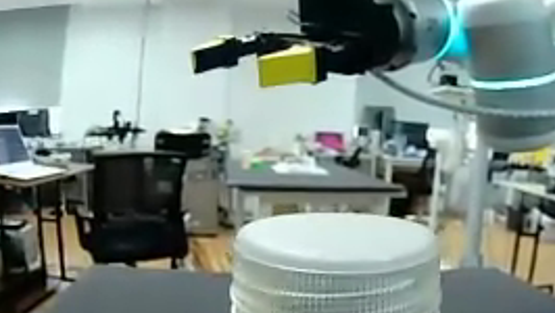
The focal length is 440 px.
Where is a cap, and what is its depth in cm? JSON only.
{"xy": [334, 297], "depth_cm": 8.0}
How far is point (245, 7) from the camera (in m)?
3.80
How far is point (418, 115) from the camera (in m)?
4.57
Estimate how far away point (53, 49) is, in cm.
339.7
